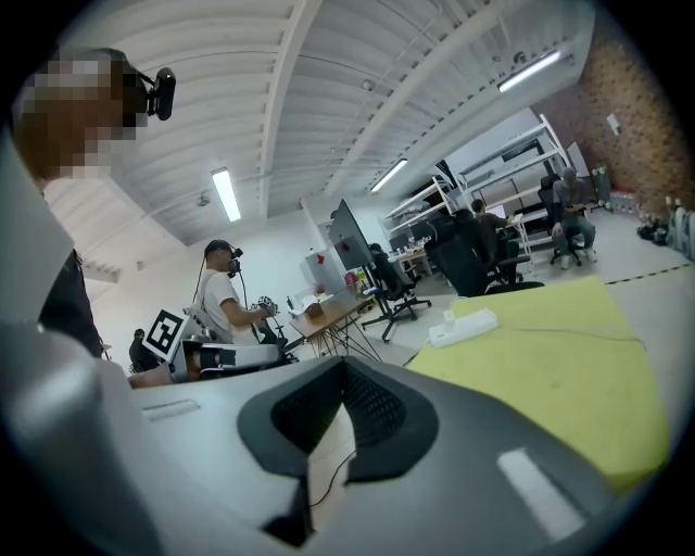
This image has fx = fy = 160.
What's the range from the camera to the small white plug block located at [447, 318], in cm? Leave out the unit.
=> 44
distance from camera to the spot at [452, 375], in cm? Leave out the unit.
=> 33
Which is farther out, the spot at [224, 180] or the spot at [397, 189]?
=> spot at [397, 189]
What's farther from the viewpoint: the spot at [365, 198] or the spot at [383, 144]?
=> spot at [365, 198]
